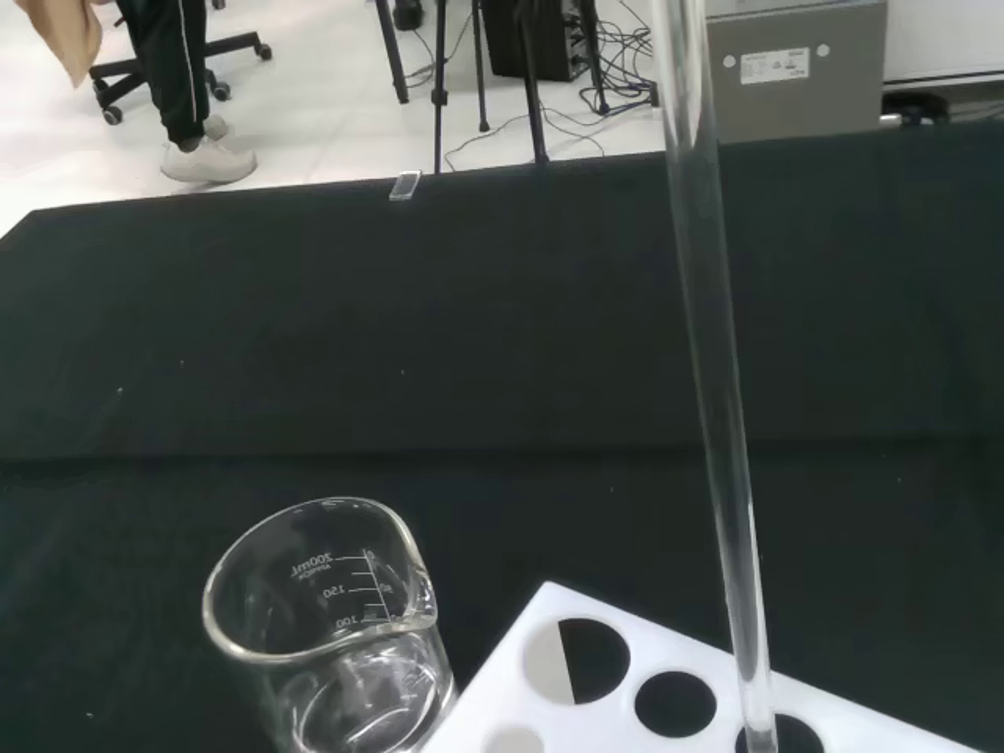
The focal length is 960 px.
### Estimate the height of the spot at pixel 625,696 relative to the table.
Its height is 89 mm.

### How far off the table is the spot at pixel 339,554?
It's 75 mm up.

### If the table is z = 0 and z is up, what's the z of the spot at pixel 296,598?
Its height is 65 mm.

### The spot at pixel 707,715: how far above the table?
It's 83 mm up.

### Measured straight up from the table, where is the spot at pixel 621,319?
Its height is 0 mm.

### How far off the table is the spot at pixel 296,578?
It's 72 mm up.

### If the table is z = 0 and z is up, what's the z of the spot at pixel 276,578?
It's 78 mm up.

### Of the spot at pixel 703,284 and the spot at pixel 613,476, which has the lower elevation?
The spot at pixel 613,476 is lower.

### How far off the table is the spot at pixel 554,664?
Its height is 76 mm.

